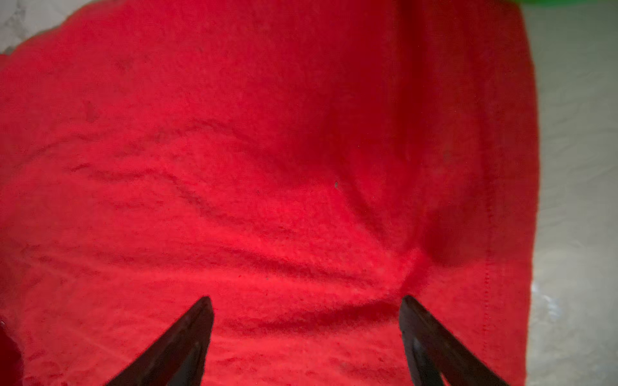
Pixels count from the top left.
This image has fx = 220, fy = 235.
Could you estimate how far the surface at (x=388, y=17) is from the camera (cm)? No need to be exact. Answer in JSON. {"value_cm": 10}
What distance is the surface at (x=178, y=65) from the camera at (cm)? No need to be exact. Answer in JSON. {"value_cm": 14}
The surface at (x=218, y=131) further away than the surface at (x=76, y=340)? Answer in JSON. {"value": false}
Going by depth from the camera, is the surface at (x=82, y=335) the nearer one relative to the surface at (x=413, y=276)? Answer in JSON. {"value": false}
